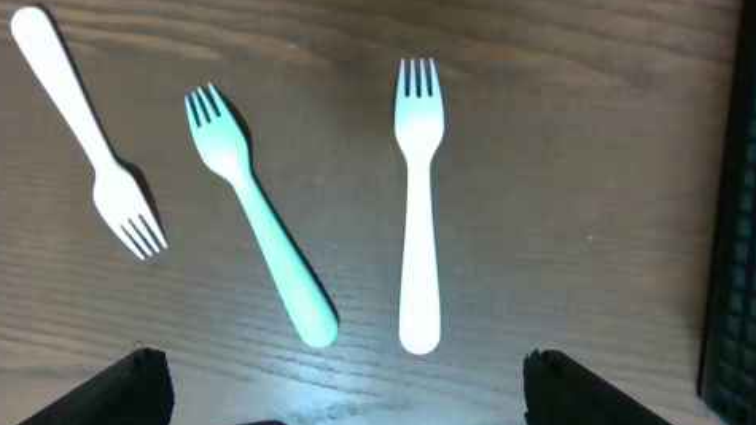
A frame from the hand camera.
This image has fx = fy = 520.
Compared with the jaws, the white handle at pixel column 35, row 34 is off to the left.
The lateral correction needed for the white fork at pixel column 120, row 201 is to the left.
On the wrist cam picture, the white handle at pixel column 35, row 34 is away from where the fingers aim, vertically, by 2.6 cm up.
